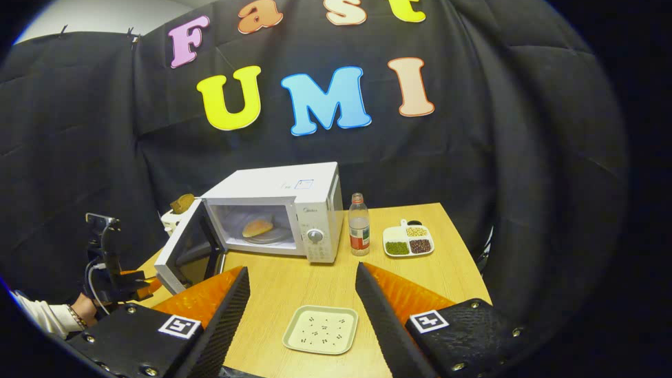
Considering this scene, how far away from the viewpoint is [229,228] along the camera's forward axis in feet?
2.36

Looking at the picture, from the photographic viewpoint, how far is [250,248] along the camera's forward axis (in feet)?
2.19

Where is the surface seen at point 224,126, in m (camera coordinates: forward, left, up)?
(0.844, 0.483, 0.314)

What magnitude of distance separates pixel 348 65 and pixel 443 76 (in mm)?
415

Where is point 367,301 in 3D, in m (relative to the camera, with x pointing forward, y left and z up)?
(0.121, -0.023, -0.080)

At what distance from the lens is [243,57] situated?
2.406 feet

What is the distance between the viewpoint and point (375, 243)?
2.241 feet

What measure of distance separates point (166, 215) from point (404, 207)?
94.0cm

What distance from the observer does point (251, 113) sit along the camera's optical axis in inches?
32.55

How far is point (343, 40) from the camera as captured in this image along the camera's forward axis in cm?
71.6

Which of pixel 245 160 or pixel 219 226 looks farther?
pixel 245 160

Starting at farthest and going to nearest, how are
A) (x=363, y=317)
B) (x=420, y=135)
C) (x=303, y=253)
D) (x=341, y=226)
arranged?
(x=420, y=135), (x=341, y=226), (x=303, y=253), (x=363, y=317)

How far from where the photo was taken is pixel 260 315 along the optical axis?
0.44m

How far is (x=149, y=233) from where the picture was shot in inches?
34.34

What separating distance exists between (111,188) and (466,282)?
5.280 ft

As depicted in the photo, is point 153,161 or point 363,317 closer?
point 363,317

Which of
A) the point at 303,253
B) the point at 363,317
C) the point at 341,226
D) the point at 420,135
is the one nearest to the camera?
the point at 363,317

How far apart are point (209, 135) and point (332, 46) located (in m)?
0.71

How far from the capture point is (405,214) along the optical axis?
81.0cm

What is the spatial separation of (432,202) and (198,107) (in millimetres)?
1173

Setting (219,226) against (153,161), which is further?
(153,161)

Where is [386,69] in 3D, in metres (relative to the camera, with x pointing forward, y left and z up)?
(0.758, -0.228, 0.536)

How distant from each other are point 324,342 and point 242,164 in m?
0.85
